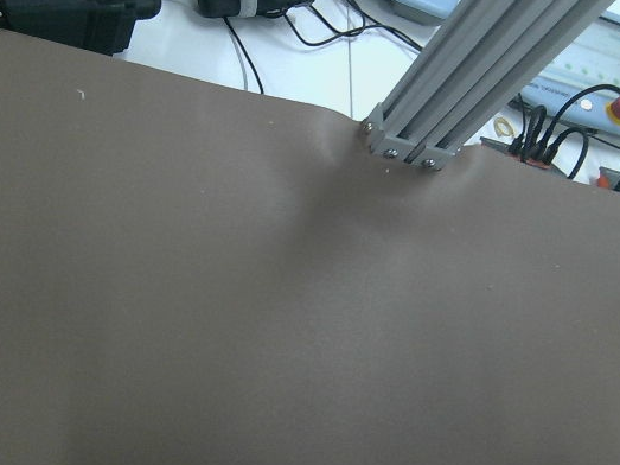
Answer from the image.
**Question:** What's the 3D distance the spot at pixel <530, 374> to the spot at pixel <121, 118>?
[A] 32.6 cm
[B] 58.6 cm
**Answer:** A

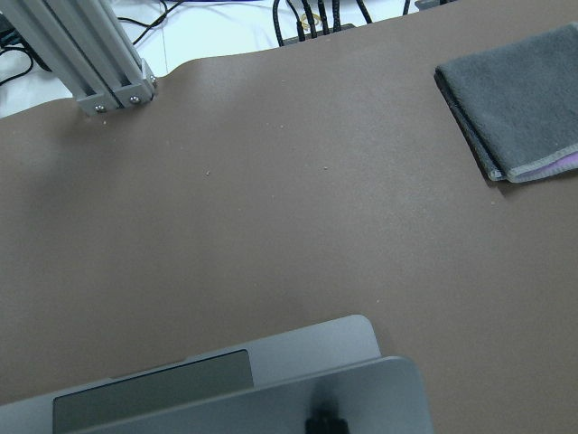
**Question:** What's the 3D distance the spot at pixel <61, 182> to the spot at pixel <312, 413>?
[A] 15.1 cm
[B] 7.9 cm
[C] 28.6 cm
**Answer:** C

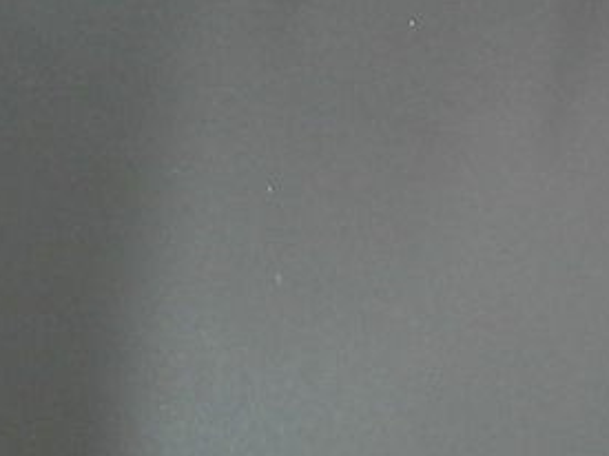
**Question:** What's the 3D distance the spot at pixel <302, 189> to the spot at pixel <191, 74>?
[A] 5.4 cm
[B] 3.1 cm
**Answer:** A

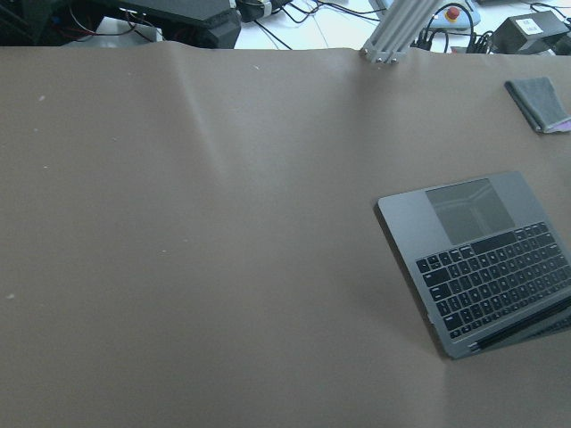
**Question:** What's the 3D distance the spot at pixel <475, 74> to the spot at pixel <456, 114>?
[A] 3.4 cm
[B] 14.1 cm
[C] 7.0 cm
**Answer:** B

